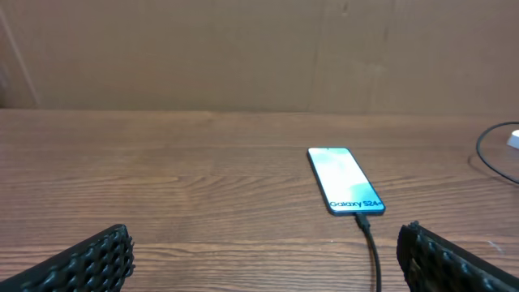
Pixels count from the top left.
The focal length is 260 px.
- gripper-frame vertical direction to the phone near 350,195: Down.
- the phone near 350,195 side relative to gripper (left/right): Right.
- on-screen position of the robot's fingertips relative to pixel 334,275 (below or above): Above.
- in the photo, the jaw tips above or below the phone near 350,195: Below.
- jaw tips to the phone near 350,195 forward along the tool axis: 22.7 cm.
